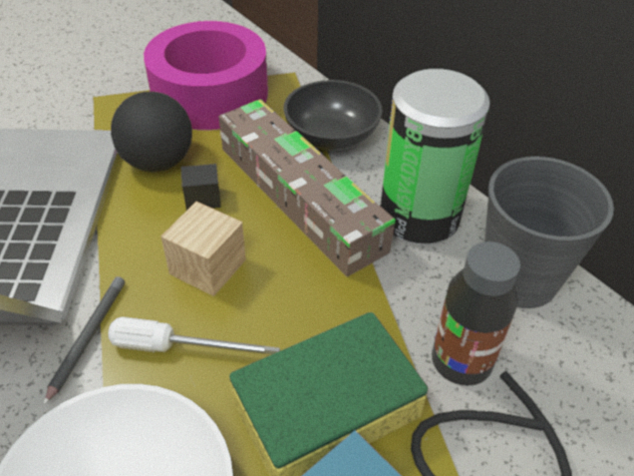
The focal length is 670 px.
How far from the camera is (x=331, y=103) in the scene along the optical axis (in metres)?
0.628

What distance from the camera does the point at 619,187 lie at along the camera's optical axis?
0.872 m

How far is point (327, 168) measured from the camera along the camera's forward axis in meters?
0.523

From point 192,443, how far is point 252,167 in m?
0.245

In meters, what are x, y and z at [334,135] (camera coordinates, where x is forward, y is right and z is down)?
(0.607, 0.016, -0.094)

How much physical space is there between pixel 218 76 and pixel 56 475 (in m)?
0.354

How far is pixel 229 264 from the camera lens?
1.593 ft

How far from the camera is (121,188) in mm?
559

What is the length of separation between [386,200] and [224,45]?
257mm

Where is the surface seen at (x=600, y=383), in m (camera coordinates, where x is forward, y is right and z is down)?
(0.441, 0.188, 0.097)

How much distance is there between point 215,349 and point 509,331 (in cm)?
20.5

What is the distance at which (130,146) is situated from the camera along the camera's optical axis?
531mm

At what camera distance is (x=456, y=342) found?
1.347 ft

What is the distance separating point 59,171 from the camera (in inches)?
21.84

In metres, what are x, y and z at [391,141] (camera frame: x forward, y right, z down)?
(0.476, 0.053, -0.069)

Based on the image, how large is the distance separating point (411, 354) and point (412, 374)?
5.3 centimetres

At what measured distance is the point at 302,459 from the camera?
1.219ft

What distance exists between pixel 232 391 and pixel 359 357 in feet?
0.263
